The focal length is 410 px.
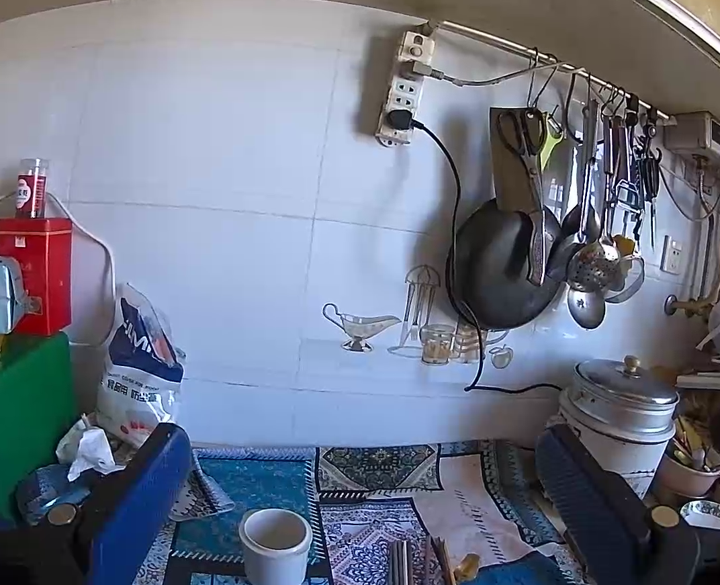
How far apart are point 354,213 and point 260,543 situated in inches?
20.21

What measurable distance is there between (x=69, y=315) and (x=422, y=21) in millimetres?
804

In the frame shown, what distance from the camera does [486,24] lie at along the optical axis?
573 millimetres

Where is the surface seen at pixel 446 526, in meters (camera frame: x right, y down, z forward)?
(0.148, 0.396, 0.610)

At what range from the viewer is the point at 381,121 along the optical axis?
60.9 centimetres

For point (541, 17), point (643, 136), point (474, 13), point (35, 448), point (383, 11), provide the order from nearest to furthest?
point (35, 448) < point (541, 17) < point (474, 13) < point (383, 11) < point (643, 136)

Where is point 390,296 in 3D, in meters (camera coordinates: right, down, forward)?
(0.052, 0.007, 0.698)

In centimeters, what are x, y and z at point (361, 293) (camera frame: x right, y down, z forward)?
(0.2, 0.1, 68.8)

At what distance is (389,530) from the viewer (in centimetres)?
59.2

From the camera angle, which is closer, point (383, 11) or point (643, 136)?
point (383, 11)

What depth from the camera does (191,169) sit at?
0.604 m

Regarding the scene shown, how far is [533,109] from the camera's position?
1.927ft

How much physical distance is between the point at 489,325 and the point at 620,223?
341 millimetres

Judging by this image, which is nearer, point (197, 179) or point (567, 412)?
point (197, 179)

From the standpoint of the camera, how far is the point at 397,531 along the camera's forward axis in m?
0.591

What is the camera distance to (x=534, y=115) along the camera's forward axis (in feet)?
1.934

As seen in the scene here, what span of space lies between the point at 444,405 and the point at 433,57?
0.634 m

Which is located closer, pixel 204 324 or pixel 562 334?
pixel 204 324

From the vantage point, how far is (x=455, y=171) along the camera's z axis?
66.7cm

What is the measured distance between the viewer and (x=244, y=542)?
417 millimetres

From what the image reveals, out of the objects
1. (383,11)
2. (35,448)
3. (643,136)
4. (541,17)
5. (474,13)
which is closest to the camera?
(35,448)

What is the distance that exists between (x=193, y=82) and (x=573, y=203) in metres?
0.719

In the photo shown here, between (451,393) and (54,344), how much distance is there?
707 millimetres
